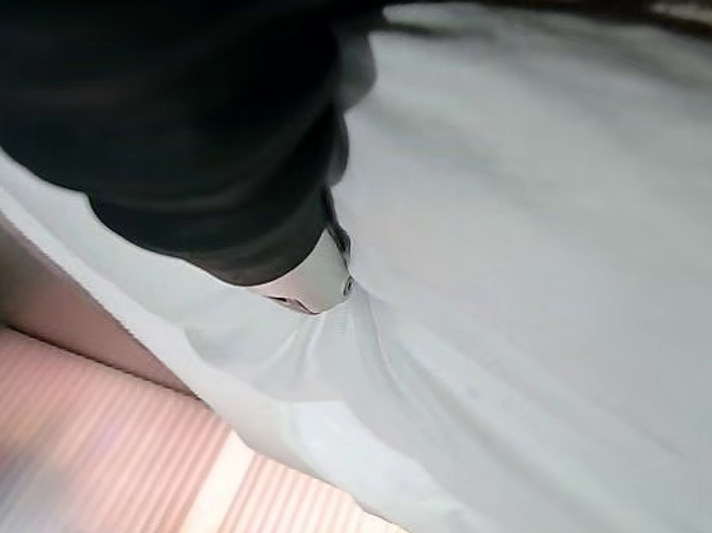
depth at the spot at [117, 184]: 0.09 meters
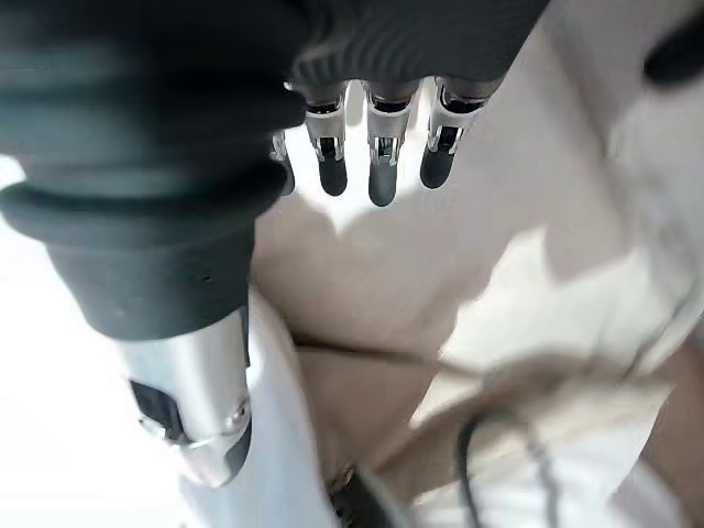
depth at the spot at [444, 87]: 0.12 meters
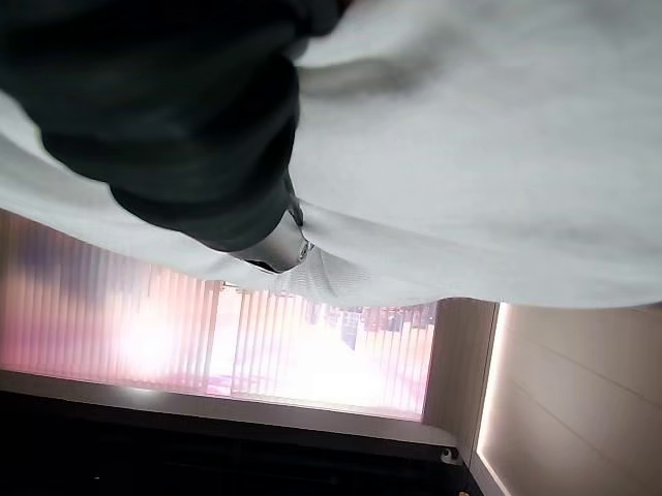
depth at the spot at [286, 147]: 0.09 meters
